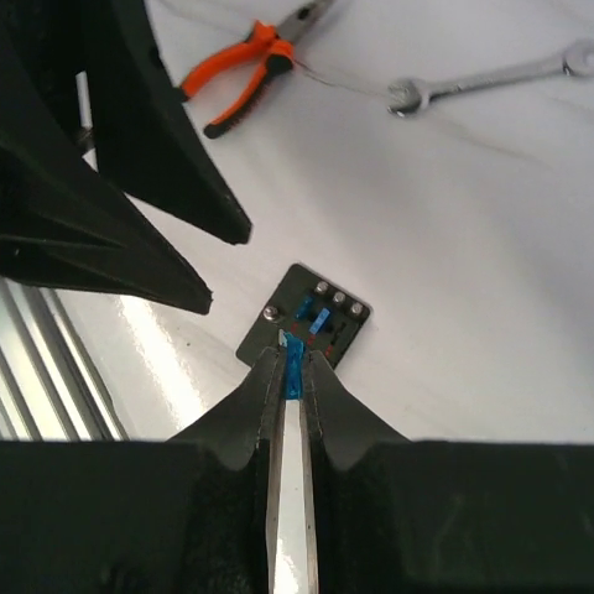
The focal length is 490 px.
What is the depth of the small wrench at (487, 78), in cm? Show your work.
True span ≈ 14.2 cm
Opposite edges: (395, 98), (588, 58)
Span in the image = √((588 − 395)² + (98 − 58)²) = 197 px
Depth = focal length × true span / span in the image = 490 × 14.2 / 197 = 35.3 cm
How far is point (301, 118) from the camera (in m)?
0.394
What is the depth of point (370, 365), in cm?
35.9
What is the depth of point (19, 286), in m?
0.421
